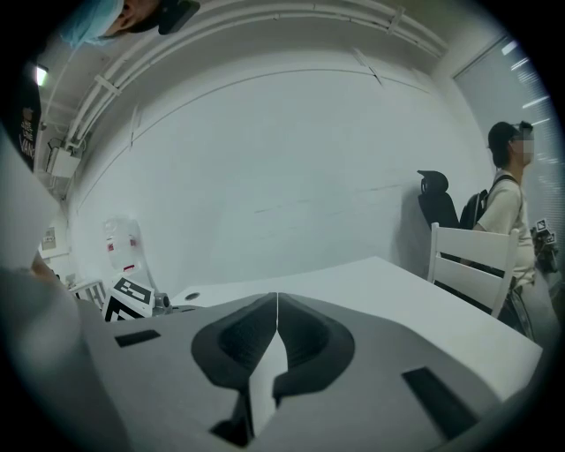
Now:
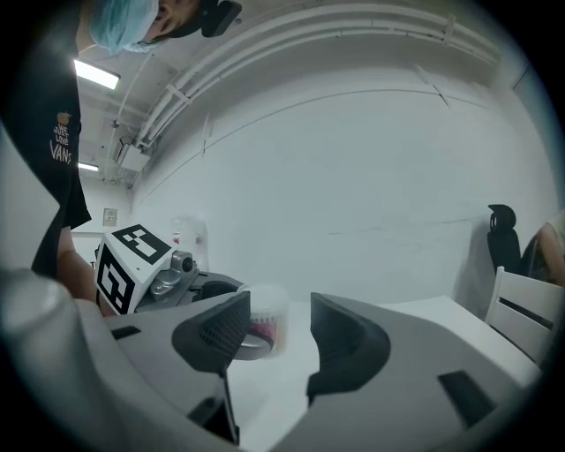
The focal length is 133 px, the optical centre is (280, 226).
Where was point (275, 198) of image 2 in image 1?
[200, 183]
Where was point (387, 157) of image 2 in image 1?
[310, 132]
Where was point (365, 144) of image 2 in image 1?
[288, 121]
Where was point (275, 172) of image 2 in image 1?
[199, 157]
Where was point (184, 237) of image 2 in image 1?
[117, 242]
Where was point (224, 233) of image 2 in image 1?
[156, 229]
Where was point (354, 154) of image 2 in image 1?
[276, 132]
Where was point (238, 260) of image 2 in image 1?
[175, 255]
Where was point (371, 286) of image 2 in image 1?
[305, 257]
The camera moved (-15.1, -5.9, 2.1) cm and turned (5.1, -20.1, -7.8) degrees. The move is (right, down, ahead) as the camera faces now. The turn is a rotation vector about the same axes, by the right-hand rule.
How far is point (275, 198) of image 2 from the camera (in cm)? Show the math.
Same point in image 1: (200, 183)
Lens distortion: too large to triangulate
Estimated depth ≈ 90.2 cm
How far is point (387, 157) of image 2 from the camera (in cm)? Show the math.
Same point in image 1: (310, 132)
Lens distortion: too large to triangulate
Estimated depth ≈ 62.6 cm
